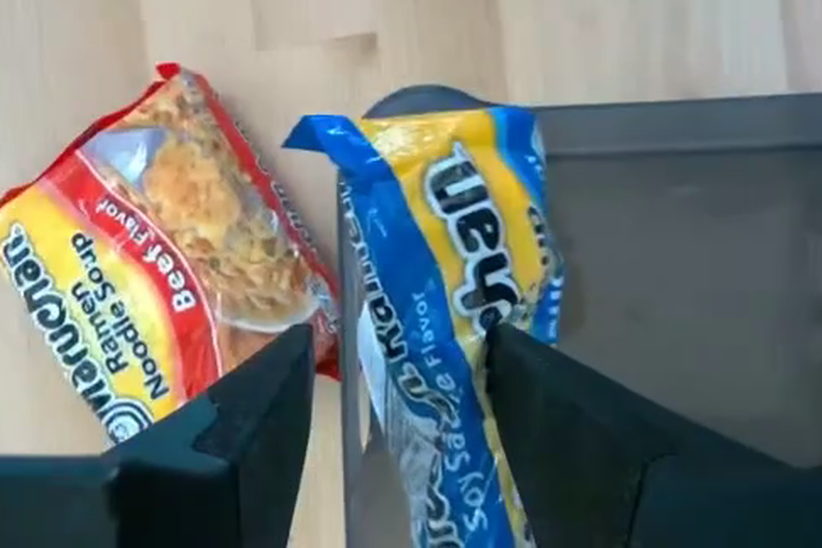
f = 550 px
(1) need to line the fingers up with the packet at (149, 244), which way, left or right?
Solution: Left.
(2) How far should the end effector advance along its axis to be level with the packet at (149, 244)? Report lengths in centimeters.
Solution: 8.8cm.
